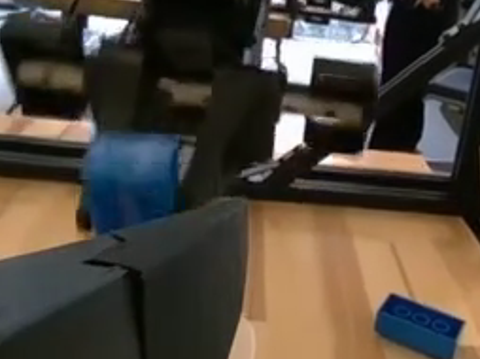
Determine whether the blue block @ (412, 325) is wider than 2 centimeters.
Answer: yes
